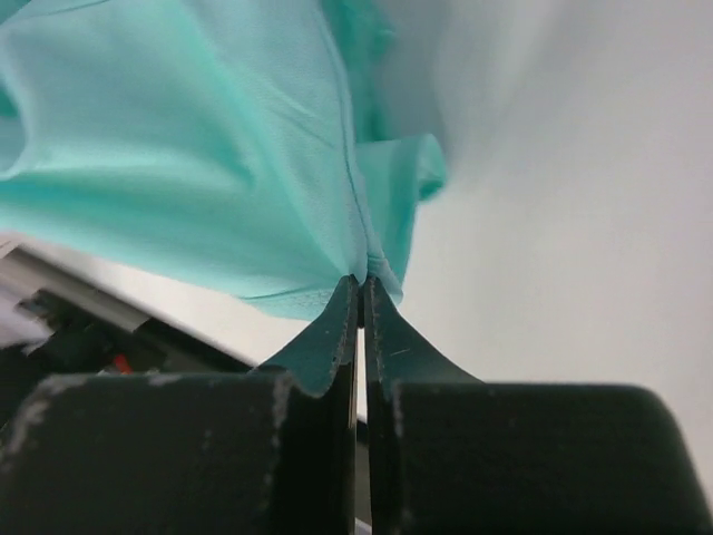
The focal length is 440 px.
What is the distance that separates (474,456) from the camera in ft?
0.10

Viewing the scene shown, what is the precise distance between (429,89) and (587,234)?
129 mm

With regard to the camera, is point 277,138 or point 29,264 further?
point 29,264

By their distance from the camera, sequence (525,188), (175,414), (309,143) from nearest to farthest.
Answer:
1. (175,414)
2. (309,143)
3. (525,188)

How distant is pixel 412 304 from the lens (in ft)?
1.05

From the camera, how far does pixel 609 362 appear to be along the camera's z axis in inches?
10.99

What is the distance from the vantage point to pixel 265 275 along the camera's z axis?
210 millimetres

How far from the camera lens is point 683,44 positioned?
208 millimetres

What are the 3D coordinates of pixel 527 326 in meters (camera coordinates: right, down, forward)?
(0.111, 0.036, 0.292)

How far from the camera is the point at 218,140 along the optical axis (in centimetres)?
21.7

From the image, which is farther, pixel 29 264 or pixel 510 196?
pixel 29 264

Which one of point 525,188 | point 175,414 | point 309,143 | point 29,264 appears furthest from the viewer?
point 29,264

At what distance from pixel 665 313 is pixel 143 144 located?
12.44 inches

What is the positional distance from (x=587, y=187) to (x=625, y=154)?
0.03 metres

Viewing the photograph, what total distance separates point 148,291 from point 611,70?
43.4cm

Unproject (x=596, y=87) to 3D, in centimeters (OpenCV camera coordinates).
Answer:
(12.5, -10.0, 22.8)

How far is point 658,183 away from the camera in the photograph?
233 mm

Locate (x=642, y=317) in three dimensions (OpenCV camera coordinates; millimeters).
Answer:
(171, 27, 261)

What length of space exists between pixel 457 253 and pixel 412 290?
44 mm

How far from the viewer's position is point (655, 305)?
10.08 inches

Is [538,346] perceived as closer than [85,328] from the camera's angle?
Yes

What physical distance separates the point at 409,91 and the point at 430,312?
152 mm

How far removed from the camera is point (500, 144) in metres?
0.26
